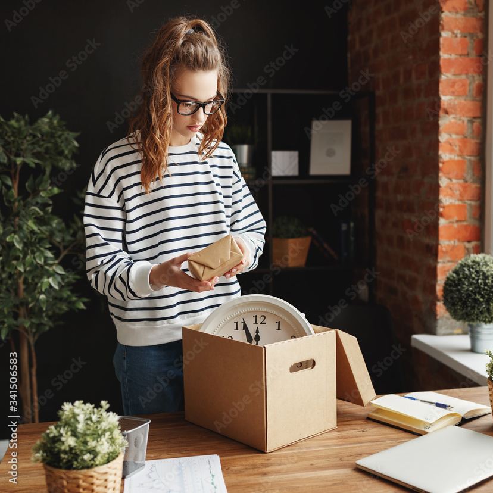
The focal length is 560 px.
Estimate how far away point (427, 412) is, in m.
1.335
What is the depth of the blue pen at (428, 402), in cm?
138.7
